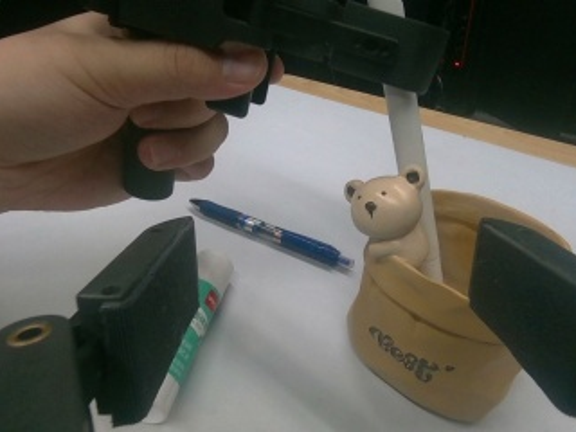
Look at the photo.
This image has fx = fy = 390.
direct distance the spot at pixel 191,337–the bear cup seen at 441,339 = 119 mm.
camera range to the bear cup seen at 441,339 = 148 mm.
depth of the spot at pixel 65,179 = 178 mm.
